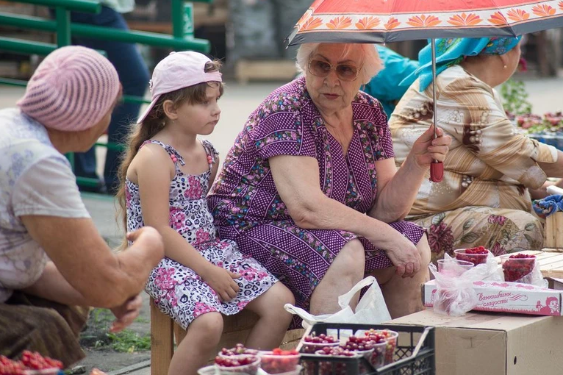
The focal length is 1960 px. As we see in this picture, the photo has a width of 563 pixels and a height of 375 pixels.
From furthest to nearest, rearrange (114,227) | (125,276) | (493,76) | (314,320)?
(114,227) > (493,76) > (314,320) > (125,276)

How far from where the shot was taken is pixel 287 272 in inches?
256

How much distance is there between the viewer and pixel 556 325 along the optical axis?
6.11 metres

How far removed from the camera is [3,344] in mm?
4639

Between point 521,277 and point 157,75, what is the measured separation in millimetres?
1360

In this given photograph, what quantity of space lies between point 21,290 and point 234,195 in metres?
1.92

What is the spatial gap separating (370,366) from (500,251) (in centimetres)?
349

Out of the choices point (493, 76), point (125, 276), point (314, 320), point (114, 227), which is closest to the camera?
point (125, 276)

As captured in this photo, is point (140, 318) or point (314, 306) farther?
point (140, 318)

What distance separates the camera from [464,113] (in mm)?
7979

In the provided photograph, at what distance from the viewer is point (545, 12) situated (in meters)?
6.67

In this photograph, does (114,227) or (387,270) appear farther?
(114,227)

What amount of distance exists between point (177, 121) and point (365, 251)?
85cm

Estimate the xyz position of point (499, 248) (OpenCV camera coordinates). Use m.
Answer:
(0.90, 0.25, 8.06)

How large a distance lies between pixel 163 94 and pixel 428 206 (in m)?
2.13

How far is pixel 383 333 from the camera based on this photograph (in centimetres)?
499

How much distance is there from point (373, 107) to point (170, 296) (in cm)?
157

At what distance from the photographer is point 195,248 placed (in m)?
6.46

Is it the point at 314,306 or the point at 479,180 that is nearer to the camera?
the point at 314,306

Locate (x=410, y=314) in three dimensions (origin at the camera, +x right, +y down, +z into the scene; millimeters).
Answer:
(442, 434, 6717)

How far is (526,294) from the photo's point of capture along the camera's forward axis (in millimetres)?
6014

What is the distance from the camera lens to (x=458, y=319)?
600cm

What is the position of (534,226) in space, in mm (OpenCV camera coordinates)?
(1053, 161, 8146)
